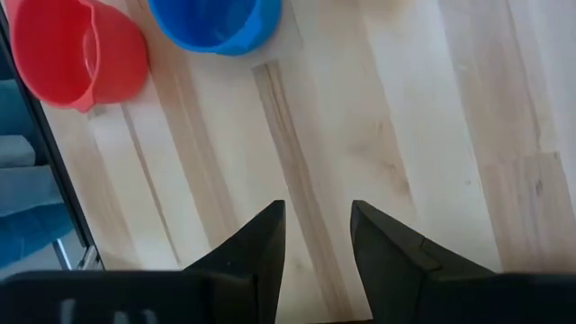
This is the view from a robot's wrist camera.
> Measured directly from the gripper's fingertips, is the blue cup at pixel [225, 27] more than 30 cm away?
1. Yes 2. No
2. No
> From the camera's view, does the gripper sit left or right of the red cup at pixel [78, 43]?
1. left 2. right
2. right
